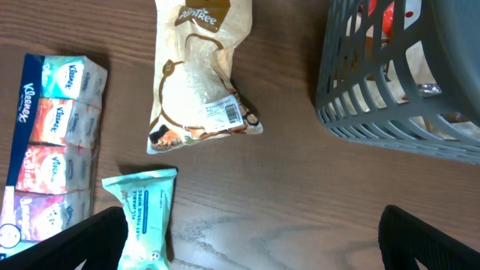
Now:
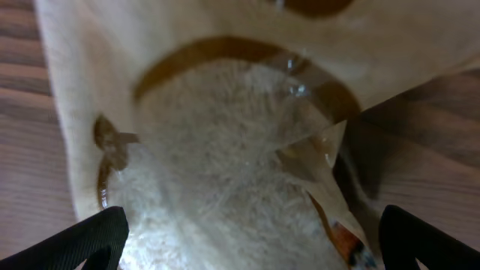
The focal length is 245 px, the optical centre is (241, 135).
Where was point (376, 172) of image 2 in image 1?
[243, 84]
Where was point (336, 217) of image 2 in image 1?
[227, 82]
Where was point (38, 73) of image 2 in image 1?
[148, 55]
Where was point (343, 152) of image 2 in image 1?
[232, 78]
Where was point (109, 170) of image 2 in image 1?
[164, 78]
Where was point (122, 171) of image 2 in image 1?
[169, 76]
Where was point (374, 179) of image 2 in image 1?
[243, 87]
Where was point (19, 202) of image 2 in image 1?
[128, 95]
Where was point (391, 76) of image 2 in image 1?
[228, 44]
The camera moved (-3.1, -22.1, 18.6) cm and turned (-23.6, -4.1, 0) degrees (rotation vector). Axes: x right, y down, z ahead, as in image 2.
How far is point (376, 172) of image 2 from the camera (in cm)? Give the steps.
Match in image 1: (243, 84)
Lens distortion: small
With the camera's turn undone = (243, 84) rotated by (23.6, 4.1, 0) degrees = (263, -39)
Disparity in y = -39 - 172 = -211 px
Pixels from centre = -39 - 135 = -174 px
Depth = (focal length * move down - pixels from centre * move ahead) / disparity = (245 * (-22.1) - (-174) * 18.6) / (-211) = (-5414.5 - (-3236.4)) / (-211) = -2178.1 / (-211) = 10.3 cm
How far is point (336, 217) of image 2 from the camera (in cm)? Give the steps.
Match in image 1: (227, 82)
Lens distortion: small
With the camera's turn undone = (227, 82) rotated by (23.6, 4.1, 0) degrees = (244, -42)
Disparity in y = -42 - 217 = -259 px
Pixels from centre = -42 - 135 = -177 px
Depth = (focal length * move down - pixels from centre * move ahead) / disparity = (245 * (-22.1) - (-177) * 18.6) / (-259) = (-5414.5 - (-3292.2)) / (-259) = -2122.3 / (-259) = 8.2 cm
